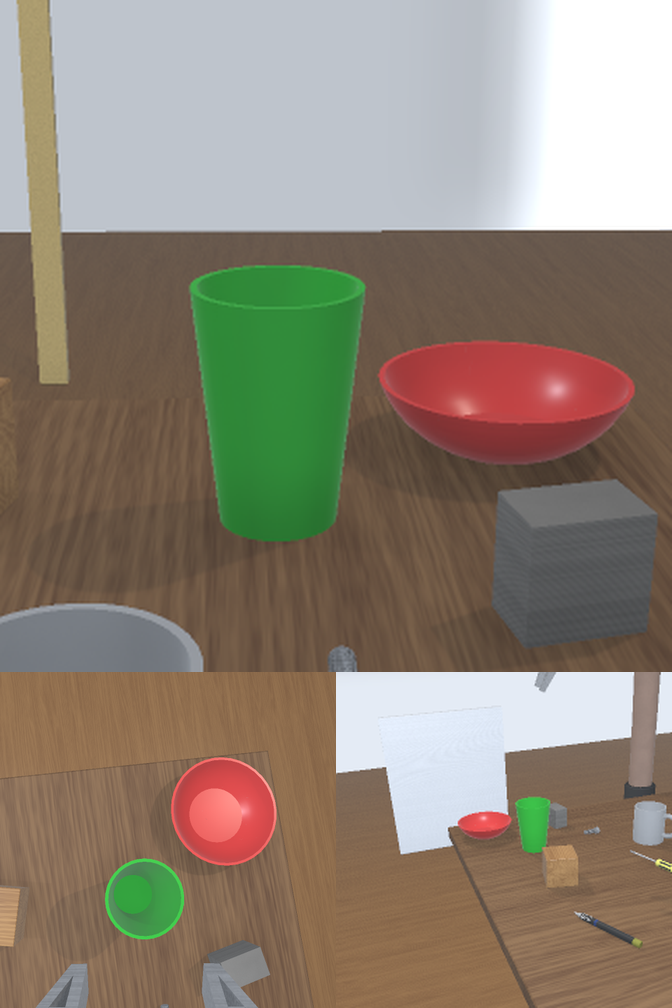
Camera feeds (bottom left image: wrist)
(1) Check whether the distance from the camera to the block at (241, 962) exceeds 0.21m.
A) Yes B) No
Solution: A)
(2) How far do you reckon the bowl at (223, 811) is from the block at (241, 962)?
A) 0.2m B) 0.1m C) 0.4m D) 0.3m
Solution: A)
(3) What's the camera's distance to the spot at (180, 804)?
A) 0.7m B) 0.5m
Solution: B)
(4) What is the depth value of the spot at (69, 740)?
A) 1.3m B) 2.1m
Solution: A)
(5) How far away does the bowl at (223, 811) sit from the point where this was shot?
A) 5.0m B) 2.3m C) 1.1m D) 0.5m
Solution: D)
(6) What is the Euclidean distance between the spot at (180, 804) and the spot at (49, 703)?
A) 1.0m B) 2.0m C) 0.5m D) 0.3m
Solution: A)
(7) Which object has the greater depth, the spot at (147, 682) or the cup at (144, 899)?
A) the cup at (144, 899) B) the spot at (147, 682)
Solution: B)
